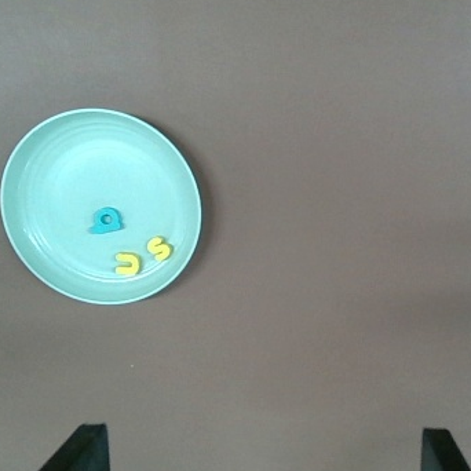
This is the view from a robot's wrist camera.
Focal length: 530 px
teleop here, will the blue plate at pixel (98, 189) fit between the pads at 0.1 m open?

No

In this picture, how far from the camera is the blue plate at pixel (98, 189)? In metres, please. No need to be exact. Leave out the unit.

0.55

